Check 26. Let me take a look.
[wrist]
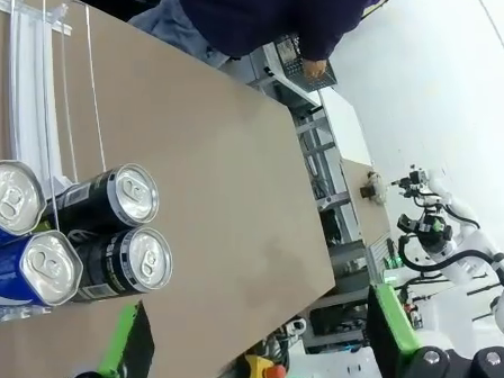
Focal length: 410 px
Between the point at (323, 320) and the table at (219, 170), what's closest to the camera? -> The table at (219, 170) is closer.
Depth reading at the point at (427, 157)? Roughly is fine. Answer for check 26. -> The depth is 4.2 metres.
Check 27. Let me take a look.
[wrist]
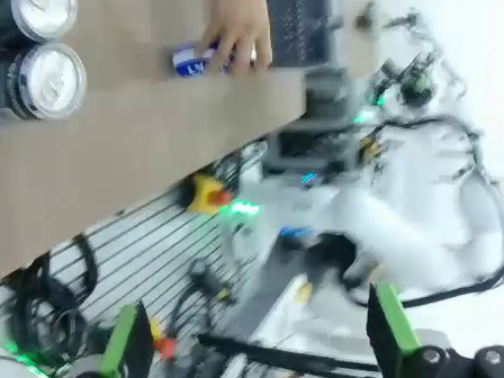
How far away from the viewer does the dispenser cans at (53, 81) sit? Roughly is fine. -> The camera is 0.3 metres from the dispenser cans at (53, 81).
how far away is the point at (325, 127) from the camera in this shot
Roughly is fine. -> Depth: 2.8 metres.
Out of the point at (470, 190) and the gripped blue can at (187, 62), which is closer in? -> The gripped blue can at (187, 62) is nearer.
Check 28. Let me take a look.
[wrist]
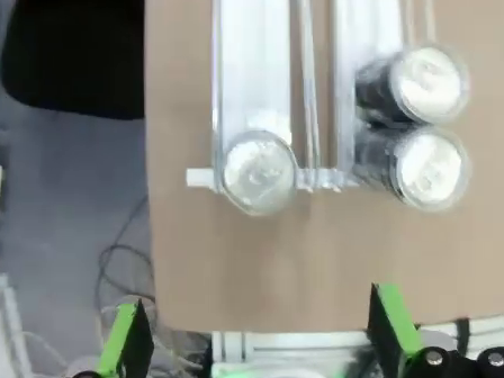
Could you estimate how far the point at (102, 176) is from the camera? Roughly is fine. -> That's 1.3 metres.
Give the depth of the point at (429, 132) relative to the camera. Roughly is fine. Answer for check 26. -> It's 4.1 metres away.
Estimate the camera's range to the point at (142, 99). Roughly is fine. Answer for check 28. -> About 0.9 metres.
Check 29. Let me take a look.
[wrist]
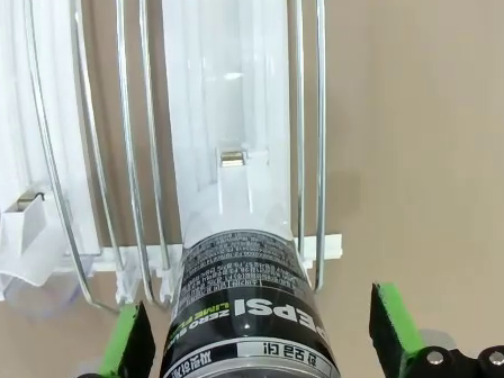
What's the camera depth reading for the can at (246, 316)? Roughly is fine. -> Maybe 0.1 metres.
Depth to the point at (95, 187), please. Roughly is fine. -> The camera is 0.2 metres from the point at (95, 187).
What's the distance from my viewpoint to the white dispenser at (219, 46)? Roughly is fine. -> It's 0.2 metres away.
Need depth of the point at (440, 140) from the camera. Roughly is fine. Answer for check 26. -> 4.1 metres or so.
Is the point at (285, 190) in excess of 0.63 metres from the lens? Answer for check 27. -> yes
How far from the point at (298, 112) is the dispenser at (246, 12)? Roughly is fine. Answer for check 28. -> Somewhere around 0.1 metres.
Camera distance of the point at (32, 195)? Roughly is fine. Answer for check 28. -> 1.3 metres, roughly.
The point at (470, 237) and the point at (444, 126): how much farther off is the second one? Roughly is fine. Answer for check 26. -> Approximately 3.0 metres.
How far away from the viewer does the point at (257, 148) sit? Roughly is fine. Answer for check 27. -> Looks like 1.2 metres.
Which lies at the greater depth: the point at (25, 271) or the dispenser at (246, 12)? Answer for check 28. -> The farther one is the point at (25, 271).
